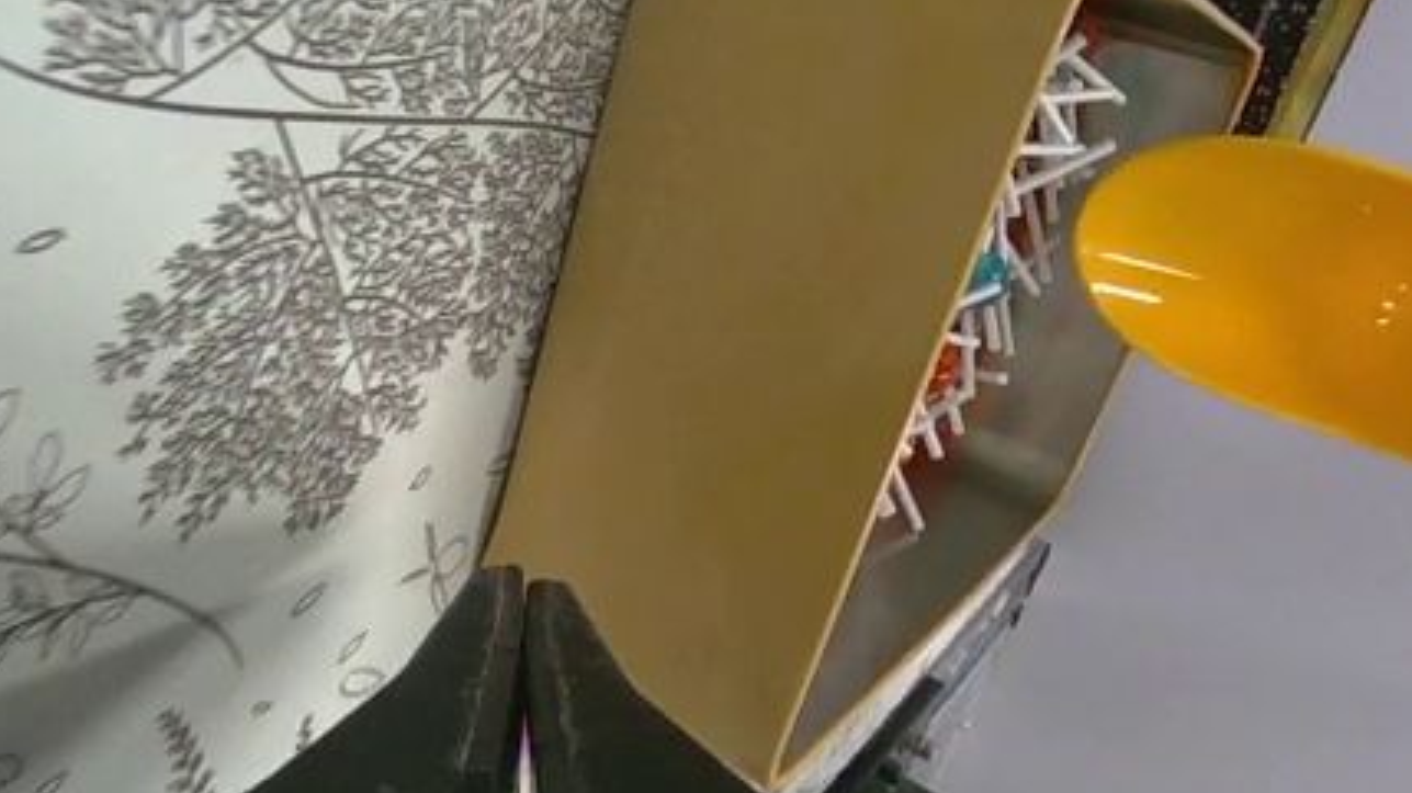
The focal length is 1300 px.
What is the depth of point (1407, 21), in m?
0.615
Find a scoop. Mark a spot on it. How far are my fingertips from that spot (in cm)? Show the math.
Where the fingertips would meet: pixel (521, 606), depth ≈ 14.9 cm
Scoop: pixel (1390, 307), depth ≈ 27.2 cm
Ahead = object depth − fingertip depth = 27.2 − 14.9 = 12.3 cm
Right of the fingertips ≈ 18.4 cm
Down from the fingertips ≈ -4.8 cm
Straight-line distance = √(ahead² + right² + down²) = √(12.3² + 18.4² + (-4.8)²) = 22.6 cm
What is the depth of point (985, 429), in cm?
32.7
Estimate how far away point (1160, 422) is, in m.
0.733
